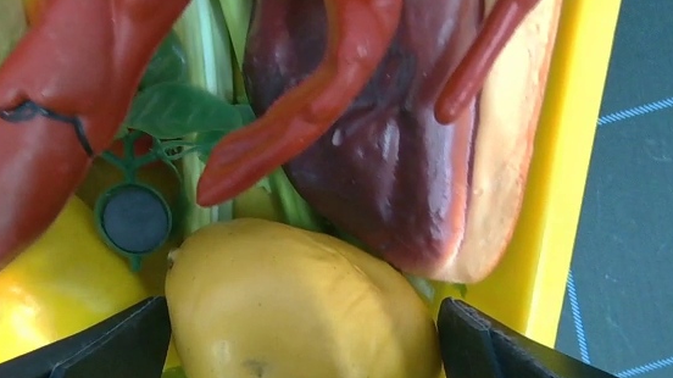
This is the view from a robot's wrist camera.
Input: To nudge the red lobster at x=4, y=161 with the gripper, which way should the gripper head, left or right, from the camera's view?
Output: left
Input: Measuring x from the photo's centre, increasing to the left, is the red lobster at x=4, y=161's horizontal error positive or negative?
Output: positive
